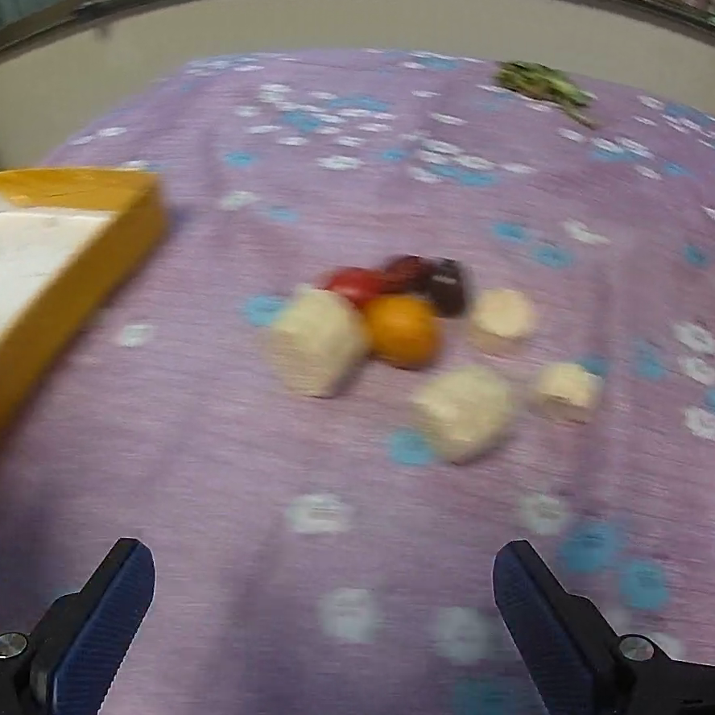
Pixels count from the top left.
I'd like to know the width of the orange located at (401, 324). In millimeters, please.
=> Roughly 29 mm
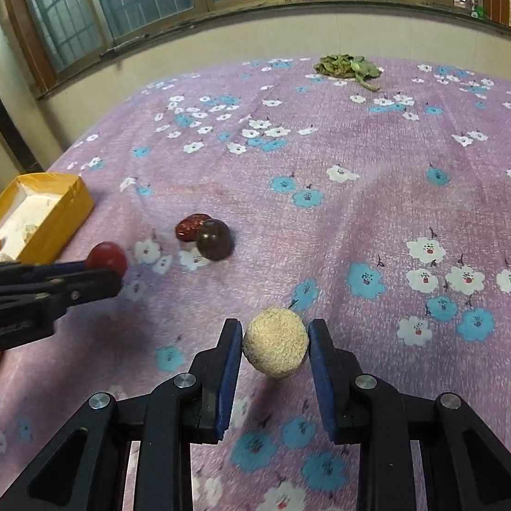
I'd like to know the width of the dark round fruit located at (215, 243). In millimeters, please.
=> Roughly 24 mm
